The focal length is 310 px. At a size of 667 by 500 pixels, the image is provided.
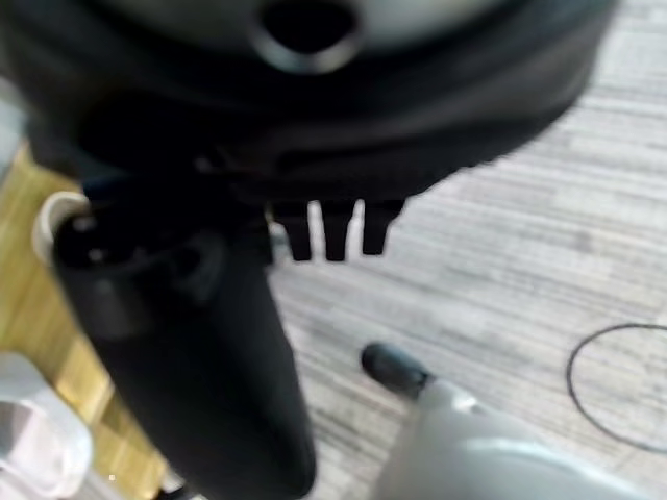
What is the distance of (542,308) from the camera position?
0.489 meters

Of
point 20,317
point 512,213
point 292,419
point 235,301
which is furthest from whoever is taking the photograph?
point 512,213

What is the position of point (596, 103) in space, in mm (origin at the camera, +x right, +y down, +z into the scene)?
(438, -260, 518)

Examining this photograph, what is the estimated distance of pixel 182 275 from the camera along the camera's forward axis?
0.064 m

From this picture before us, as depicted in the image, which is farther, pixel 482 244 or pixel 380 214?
pixel 482 244

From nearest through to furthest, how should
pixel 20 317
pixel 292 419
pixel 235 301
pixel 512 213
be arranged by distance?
1. pixel 235 301
2. pixel 292 419
3. pixel 20 317
4. pixel 512 213

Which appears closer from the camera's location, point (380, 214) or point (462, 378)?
point (380, 214)

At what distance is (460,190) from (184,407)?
57.2cm

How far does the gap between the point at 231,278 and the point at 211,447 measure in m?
0.046

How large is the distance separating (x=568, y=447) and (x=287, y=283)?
0.511 m

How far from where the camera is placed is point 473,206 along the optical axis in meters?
0.546

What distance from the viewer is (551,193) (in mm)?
514

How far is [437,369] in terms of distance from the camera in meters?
0.505

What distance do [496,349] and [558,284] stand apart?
0.456 ft

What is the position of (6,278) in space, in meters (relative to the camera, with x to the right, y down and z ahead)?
(-0.430, 0.025, 0.405)

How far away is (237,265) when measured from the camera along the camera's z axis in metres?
0.074

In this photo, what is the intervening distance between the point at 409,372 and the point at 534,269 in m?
0.259

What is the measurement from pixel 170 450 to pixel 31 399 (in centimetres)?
39.8

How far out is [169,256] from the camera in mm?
63

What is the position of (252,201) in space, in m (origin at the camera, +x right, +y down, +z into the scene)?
(-0.018, -0.013, 0.071)

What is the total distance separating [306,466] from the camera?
0.105 m

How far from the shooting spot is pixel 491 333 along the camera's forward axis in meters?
0.498
